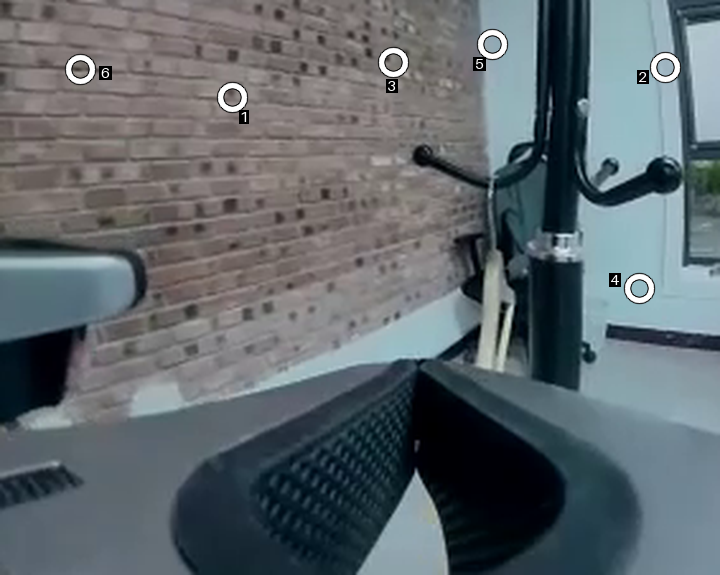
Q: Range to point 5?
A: 6.3 feet
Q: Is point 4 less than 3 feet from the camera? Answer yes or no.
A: No
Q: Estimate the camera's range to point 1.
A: 3.6 feet
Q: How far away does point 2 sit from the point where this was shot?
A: 4.4 feet
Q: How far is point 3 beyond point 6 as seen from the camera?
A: 2.3 feet
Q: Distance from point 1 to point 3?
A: 2.6 feet
